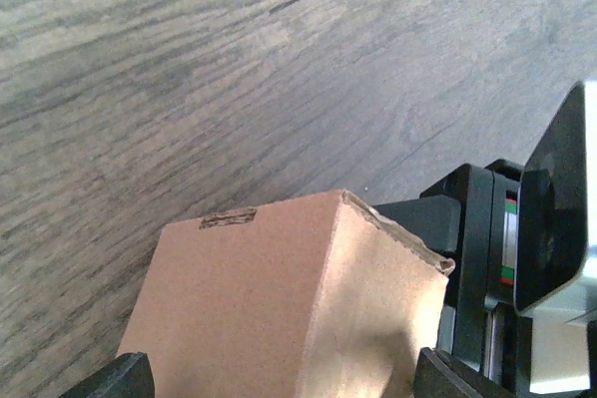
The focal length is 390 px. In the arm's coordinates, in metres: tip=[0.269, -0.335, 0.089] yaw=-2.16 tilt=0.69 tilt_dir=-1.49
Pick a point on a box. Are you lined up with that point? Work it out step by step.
Box: at (283, 320)
Going straight down, the gripper lands at: (284, 374)
Error right in the image ≈ -0.007 m
Error up in the image ≈ 0.016 m
Image right, in the arm's axes = (cos(yaw), sin(yaw)) = (cos(-2.16), sin(-2.16)) = (-0.556, -0.831)
Image up, in the arm's axes = (-sin(yaw), cos(yaw)) = (0.831, -0.556)
Move = error right × image right + error up × image up = -0.007 × (-0.556, -0.831) + 0.016 × (0.831, -0.556) = (0.017, -0.003) m
New position = tip + move = (0.269, -0.335) + (0.017, -0.003) = (0.286, -0.338) m
Length of the move = √(0.017² + (-0.003)²) = 0.017 m
Lined up (within 0.02 m)? 0.017 < 0.02, so yes
